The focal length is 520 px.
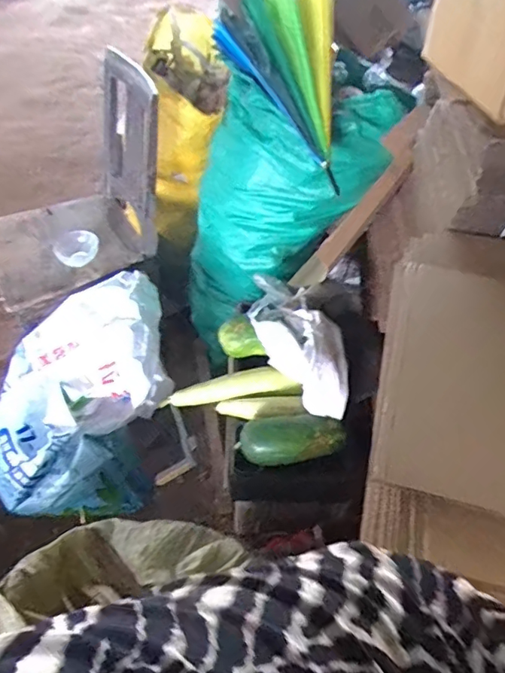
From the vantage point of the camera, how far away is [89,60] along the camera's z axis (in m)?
2.058

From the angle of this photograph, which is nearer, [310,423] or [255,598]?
[255,598]

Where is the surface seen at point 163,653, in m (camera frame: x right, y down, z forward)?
(-0.030, 0.109, 0.178)

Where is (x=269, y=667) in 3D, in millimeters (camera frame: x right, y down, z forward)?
(6, 125, 196)

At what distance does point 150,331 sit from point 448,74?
0.789m

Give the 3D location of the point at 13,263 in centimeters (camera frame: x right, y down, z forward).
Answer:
(-58.0, -17.6, 126.0)

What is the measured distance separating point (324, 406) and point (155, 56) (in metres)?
0.989

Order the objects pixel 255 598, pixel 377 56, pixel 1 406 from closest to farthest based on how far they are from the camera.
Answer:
pixel 255 598, pixel 1 406, pixel 377 56

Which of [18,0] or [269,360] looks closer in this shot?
[269,360]

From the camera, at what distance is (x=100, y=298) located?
4.204 ft

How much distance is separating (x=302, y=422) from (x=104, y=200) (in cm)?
85.9

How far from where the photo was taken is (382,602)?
246mm

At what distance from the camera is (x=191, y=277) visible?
1601 mm

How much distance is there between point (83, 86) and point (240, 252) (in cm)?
123.2

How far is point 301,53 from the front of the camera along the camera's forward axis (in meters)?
1.176

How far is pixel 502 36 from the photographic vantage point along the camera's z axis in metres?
0.655

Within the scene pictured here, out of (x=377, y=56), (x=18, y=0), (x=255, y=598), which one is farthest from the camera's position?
(x=377, y=56)

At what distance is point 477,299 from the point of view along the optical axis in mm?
768

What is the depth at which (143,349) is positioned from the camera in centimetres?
121.0

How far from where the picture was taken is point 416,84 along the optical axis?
2.011 m

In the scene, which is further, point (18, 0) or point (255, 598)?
point (18, 0)

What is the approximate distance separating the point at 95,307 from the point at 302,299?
504 millimetres

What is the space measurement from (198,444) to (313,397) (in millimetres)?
473
